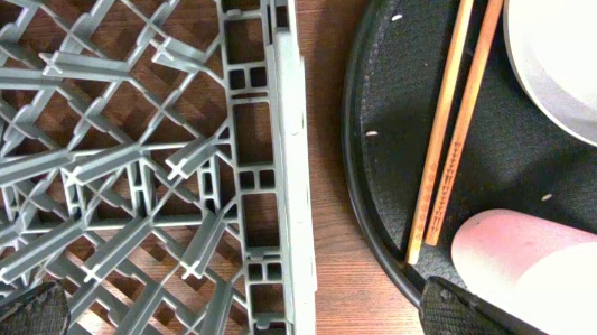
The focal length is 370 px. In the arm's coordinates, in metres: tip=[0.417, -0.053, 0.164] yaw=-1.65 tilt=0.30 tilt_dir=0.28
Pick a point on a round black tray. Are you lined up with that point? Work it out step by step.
Round black tray: at (526, 163)
Going straight down, the gripper lands at: (271, 180)
Offset right in the picture ≈ 0.169 m
Offset up in the picture ≈ 0.015 m
Picture right, in the arm's axes = (cos(yaw), sin(yaw)) = (cos(-1.65), sin(-1.65)) = (-0.079, -0.997)
Picture up, in the arm's axes = (-sin(yaw), cos(yaw)) = (0.997, -0.079)
Move = offset right × picture right + offset up × picture up = 0.169 × (-0.079, -0.997) + 0.015 × (0.997, -0.079) = (0.002, -0.170) m
Target = tip + move = (0.417, -0.053) + (0.002, -0.170) = (0.419, -0.223) m
Length of the move = √(0.002² + (-0.170)²) = 0.170 m
Lined up (within 0.02 m)? 0.170 ≥ 0.02, so no
